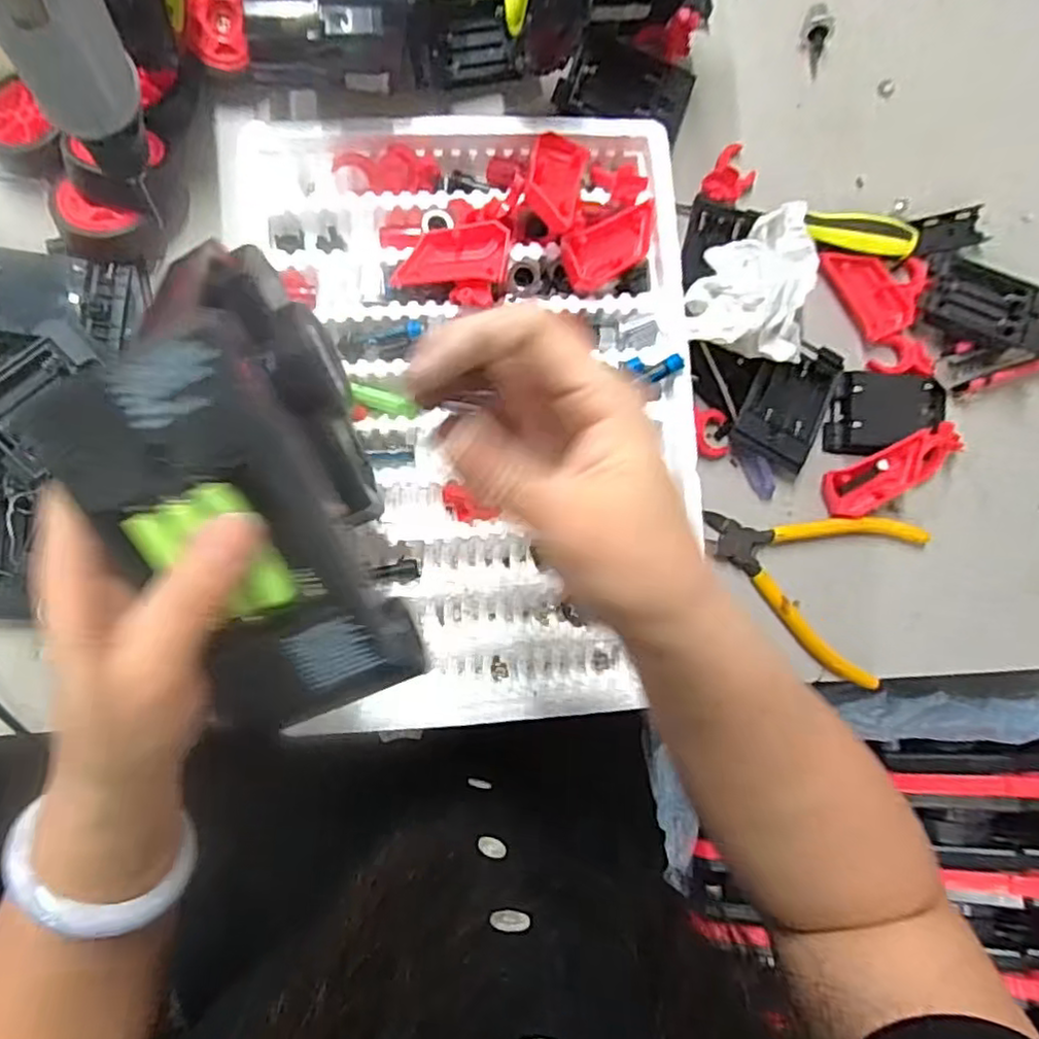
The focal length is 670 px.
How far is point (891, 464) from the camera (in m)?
0.42
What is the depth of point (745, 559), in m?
0.42
